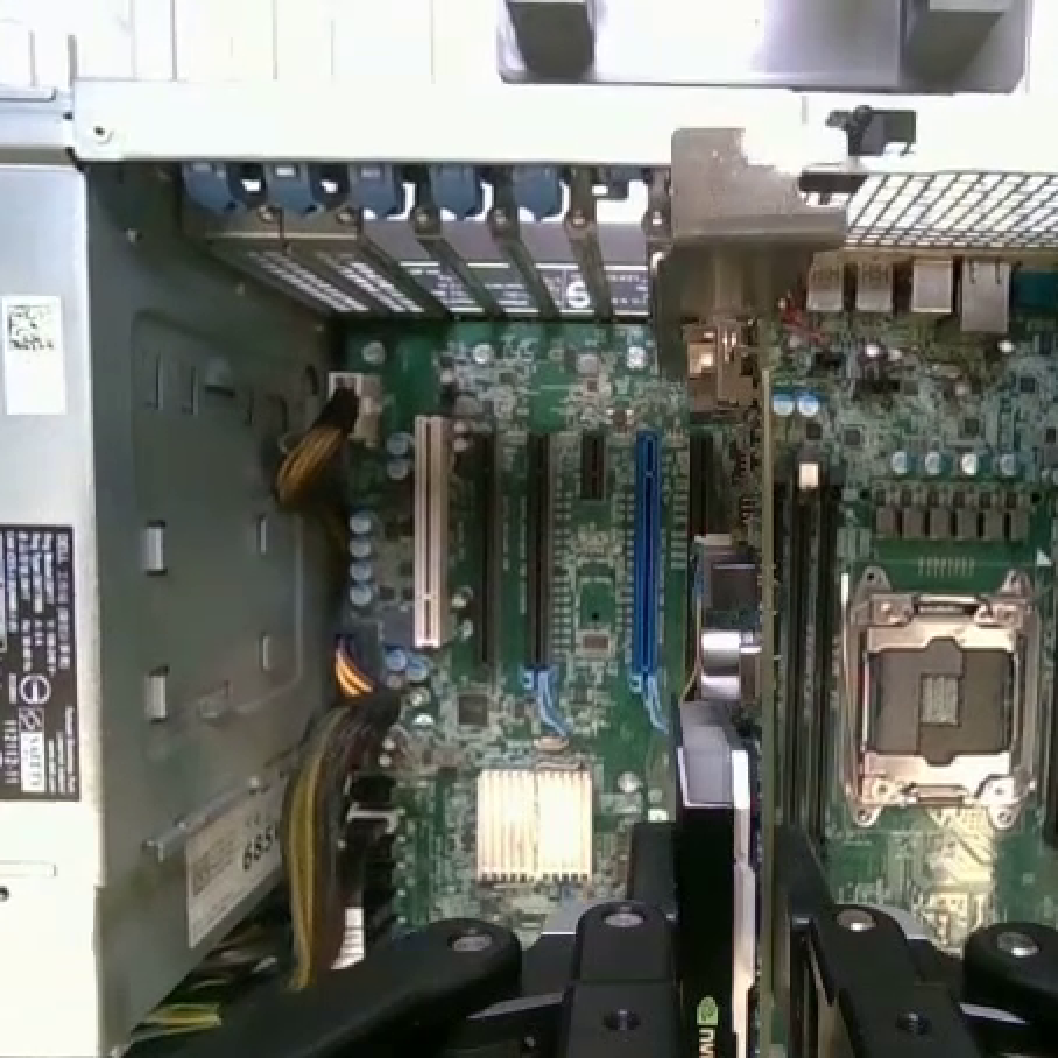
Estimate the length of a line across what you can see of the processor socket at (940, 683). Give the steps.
Physical size ≈ 8.2 cm
Endpoints: (938, 804), (942, 594)
Apparent size = √((942 − 938)² + (804 − 594)²) = 210 px
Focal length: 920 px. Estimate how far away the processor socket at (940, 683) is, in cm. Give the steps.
Distance from the camera = focal length × physical size / apparent size = 920 × 8.2 / 210 = 35.9 cm
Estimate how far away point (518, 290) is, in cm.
30.3
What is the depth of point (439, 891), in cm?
36.6
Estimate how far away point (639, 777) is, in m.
0.361
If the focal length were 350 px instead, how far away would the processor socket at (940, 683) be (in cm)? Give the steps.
Distance from the camera = focal length × physical size / apparent size = 350 × 8.2 / 210 = 13.7 cm
